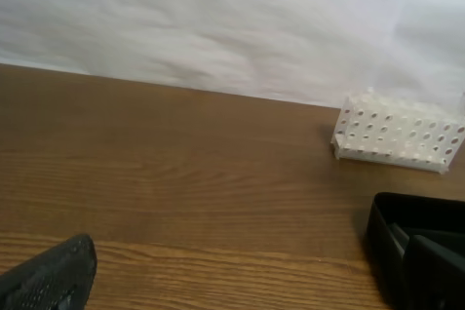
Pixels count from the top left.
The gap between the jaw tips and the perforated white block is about 43.6cm.
